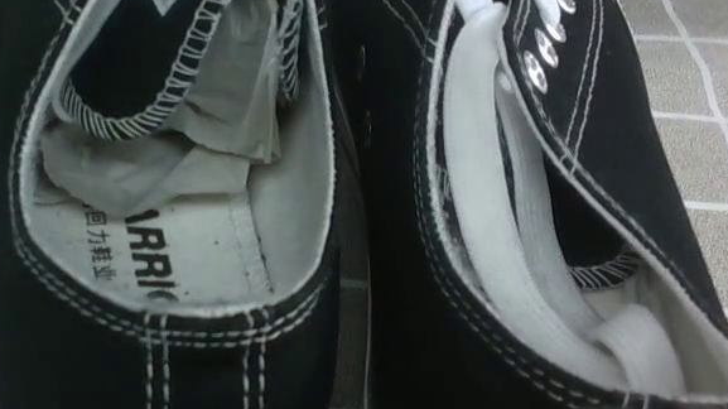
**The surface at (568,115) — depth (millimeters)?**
~220 mm

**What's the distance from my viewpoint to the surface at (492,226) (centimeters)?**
~19.6 cm

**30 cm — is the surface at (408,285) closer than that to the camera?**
yes

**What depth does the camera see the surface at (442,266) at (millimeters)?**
~191 mm

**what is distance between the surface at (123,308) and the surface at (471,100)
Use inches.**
~3.2 in

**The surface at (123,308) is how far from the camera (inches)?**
~6.4 in

